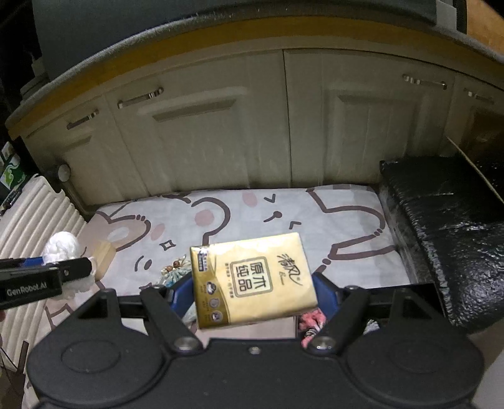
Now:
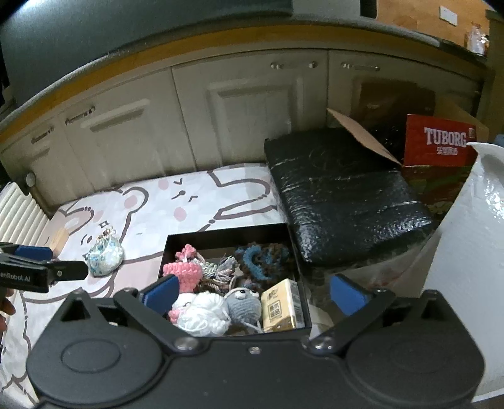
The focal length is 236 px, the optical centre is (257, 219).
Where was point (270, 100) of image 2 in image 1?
[393, 116]
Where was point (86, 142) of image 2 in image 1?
[145, 134]
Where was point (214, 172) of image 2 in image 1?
[316, 192]
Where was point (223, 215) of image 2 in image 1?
[339, 253]
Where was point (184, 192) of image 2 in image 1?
[280, 214]
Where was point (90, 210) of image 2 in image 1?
[145, 221]
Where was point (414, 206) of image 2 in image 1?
out of view
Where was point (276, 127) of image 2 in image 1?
[392, 148]
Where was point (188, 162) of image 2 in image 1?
[283, 175]
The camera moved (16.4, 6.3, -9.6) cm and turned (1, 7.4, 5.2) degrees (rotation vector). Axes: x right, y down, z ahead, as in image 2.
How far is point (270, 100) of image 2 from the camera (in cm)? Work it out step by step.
Match in image 1: (393, 116)
Lens distortion: too large to triangulate
Depth by eye ~ 49.6 cm
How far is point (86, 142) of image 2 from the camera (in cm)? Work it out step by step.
Match in image 1: (145, 134)
Lens distortion: too large to triangulate
Depth by eye ~ 49.1 cm
